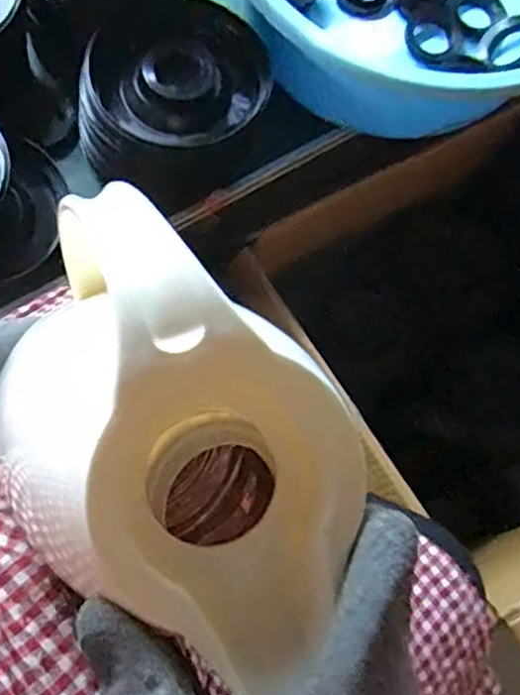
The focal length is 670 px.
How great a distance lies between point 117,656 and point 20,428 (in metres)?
0.151

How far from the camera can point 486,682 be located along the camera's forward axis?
1.751ft

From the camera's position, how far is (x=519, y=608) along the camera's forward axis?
0.606 m

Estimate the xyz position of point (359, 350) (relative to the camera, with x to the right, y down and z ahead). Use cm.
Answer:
(12.3, 0.4, 88.9)

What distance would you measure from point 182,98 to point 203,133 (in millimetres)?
34

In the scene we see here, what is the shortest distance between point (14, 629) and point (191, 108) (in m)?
0.447

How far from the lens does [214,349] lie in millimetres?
214

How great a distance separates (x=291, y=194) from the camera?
69.3cm

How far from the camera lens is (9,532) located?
0.304 meters

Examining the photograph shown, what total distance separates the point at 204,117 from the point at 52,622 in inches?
17.27

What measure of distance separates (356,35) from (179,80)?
0.777 feet

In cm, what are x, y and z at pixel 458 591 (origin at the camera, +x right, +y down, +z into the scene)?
(13.8, 17.4, 49.8)

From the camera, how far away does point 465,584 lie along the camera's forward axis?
1.648ft

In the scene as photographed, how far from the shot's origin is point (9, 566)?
284 millimetres

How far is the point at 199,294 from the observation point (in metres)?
0.218

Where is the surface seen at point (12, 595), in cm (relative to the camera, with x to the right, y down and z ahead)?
(-10.8, 10.7, 27.7)

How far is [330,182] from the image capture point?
70.3 centimetres

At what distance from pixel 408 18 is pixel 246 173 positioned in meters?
0.273
